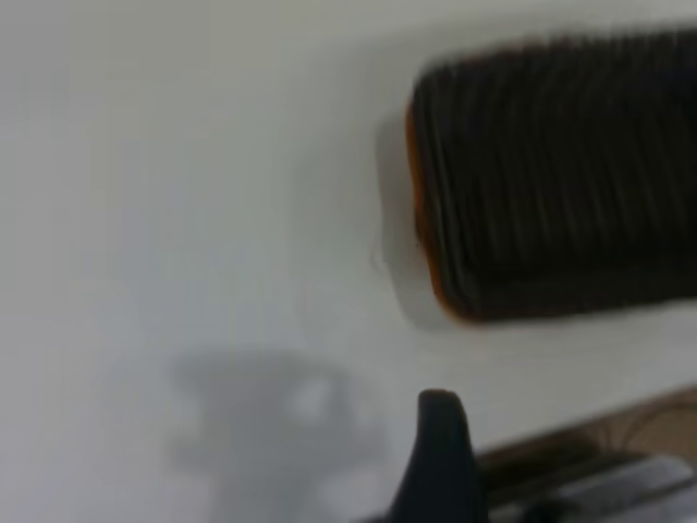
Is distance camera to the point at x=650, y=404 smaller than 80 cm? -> Yes
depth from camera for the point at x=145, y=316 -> Approx. 55.6 cm
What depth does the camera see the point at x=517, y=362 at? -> Approx. 58.3 cm
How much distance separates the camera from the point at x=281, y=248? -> Approx. 57.5 cm
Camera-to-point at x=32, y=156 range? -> Approx. 56.3 cm
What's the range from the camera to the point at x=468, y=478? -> Approx. 9.4 cm
